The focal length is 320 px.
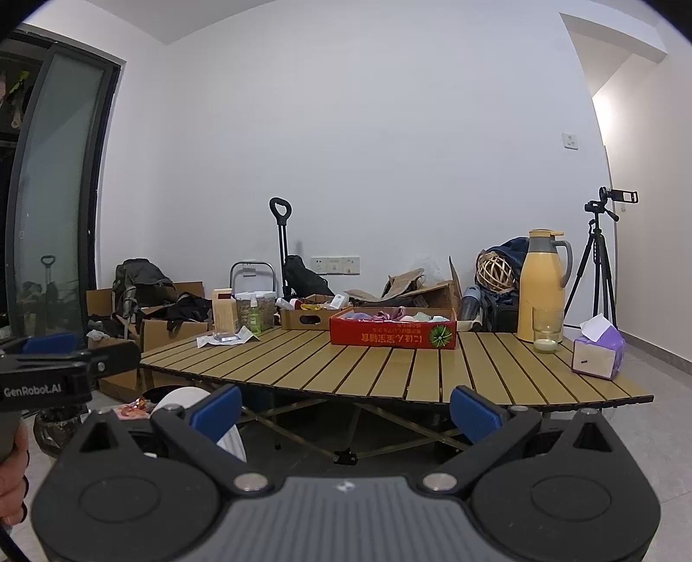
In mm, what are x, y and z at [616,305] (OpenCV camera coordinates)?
(1446, -39, 1288)

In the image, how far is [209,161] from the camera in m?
1.695

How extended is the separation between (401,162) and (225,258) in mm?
1103

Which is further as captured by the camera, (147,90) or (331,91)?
(147,90)

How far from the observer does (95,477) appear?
0.045m

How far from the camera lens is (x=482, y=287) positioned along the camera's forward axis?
4.299ft

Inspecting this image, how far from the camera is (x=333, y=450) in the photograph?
0.653 meters

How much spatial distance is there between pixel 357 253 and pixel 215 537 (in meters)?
1.559

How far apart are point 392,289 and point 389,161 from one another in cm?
71.6

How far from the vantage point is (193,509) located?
0.044 metres

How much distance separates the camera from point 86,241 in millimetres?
1482

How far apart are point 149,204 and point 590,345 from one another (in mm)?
2430

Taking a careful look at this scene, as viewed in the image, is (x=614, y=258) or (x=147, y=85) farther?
(x=147, y=85)

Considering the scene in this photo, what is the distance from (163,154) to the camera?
177.7 cm

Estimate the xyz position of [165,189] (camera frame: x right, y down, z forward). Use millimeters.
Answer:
(-1219, -822, 1799)

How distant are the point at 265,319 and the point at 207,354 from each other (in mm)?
321

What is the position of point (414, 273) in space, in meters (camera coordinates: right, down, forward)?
(0.266, -0.157, 1.272)

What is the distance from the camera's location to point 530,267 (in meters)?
0.758

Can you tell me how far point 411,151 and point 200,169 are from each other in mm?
1265

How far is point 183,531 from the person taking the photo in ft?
0.126

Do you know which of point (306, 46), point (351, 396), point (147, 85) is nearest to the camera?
point (351, 396)

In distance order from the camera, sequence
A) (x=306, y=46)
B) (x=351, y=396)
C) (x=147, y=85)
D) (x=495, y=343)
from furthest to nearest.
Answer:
(x=147, y=85), (x=306, y=46), (x=495, y=343), (x=351, y=396)

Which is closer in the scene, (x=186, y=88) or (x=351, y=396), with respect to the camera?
(x=351, y=396)
